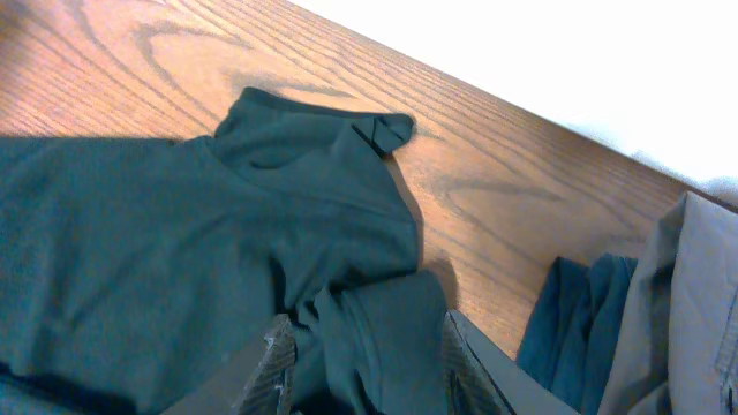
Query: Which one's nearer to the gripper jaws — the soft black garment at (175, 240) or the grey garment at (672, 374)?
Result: Go with the grey garment.
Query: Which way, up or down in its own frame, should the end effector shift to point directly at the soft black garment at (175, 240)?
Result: It's down in the gripper's frame.
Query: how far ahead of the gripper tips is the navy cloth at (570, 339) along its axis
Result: It's 0.116 m.
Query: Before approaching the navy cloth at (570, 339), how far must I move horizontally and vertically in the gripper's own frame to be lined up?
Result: Move 0.135 m right and 0.112 m down.
